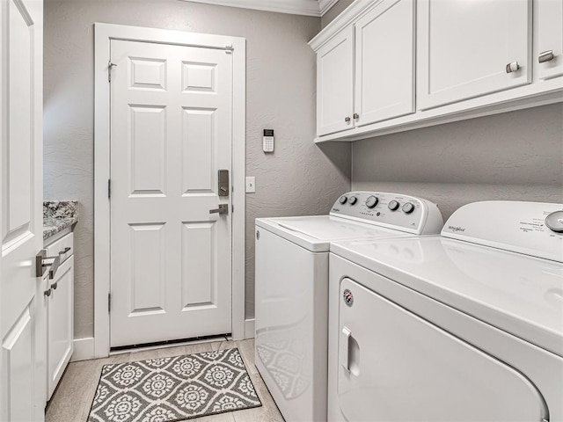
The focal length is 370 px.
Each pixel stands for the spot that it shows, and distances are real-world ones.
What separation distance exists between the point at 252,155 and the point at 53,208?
1.26 meters

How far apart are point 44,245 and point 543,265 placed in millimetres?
1905

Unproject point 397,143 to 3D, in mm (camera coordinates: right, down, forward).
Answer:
(671, -390, 2154)

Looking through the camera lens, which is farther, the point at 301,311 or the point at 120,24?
the point at 120,24

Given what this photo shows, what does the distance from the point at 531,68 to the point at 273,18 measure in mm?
1937

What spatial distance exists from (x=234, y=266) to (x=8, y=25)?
1969 millimetres

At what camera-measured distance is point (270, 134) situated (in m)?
2.60

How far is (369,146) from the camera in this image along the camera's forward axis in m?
2.50

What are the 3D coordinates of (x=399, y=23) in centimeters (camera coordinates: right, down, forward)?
(51, -81, 161)

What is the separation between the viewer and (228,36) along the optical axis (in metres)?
2.50

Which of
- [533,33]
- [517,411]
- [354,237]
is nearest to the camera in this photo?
[517,411]

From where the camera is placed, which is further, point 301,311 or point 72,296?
point 72,296

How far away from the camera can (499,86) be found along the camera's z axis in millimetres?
1173

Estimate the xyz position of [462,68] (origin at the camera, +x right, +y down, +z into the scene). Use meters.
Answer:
(0.64, -0.50, 1.31)

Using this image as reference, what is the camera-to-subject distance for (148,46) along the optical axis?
7.70 ft

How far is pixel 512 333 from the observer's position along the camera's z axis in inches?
25.4

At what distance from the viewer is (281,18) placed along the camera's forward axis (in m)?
2.60

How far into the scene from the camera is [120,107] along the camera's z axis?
232cm

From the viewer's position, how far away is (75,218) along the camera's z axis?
2.23 metres

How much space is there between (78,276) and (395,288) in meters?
2.06

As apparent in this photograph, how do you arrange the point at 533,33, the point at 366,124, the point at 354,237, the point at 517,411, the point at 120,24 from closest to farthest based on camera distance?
the point at 517,411 < the point at 533,33 < the point at 354,237 < the point at 366,124 < the point at 120,24

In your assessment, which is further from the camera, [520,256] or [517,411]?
[520,256]

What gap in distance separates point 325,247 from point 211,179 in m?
1.33
